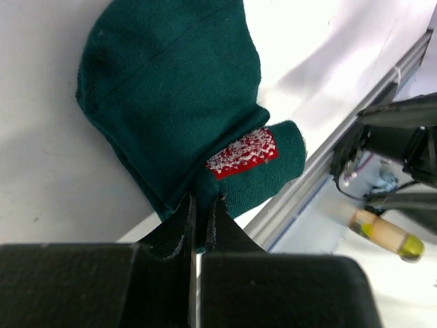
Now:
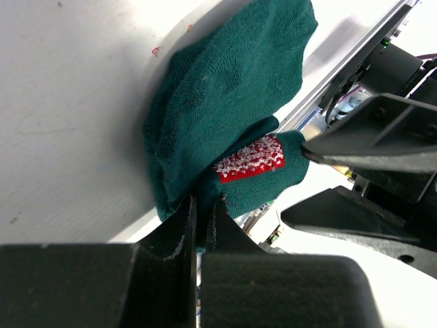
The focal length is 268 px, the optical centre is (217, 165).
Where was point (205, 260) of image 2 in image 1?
on the gripper
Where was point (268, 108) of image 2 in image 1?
moved
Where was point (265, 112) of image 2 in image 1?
moved
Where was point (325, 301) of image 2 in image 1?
on the gripper
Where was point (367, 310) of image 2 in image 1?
on the gripper
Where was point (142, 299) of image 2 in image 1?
on the gripper
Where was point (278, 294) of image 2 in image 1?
on the gripper
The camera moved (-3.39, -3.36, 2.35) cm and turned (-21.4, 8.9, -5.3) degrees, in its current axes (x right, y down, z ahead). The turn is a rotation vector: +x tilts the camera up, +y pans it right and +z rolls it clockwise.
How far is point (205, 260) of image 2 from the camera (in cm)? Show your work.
In image 1: it moves with the camera, so can't triangulate
Depth by eye: about 3.4 cm
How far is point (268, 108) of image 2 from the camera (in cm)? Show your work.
In image 1: it moved, so can't triangulate
Depth by eye: about 13.0 cm
